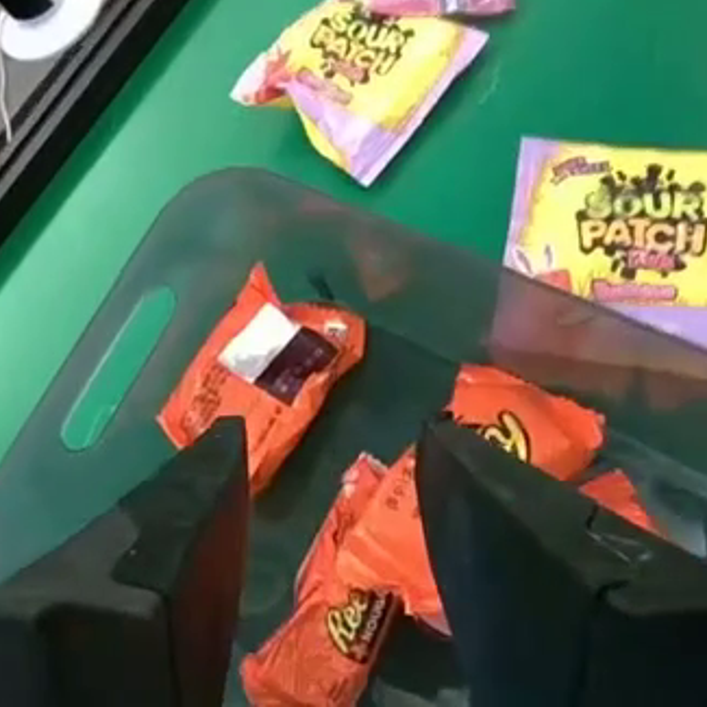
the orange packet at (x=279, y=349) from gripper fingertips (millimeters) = 127
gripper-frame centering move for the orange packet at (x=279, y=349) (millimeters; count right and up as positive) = (-7, -34)
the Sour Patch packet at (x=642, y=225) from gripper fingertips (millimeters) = 175
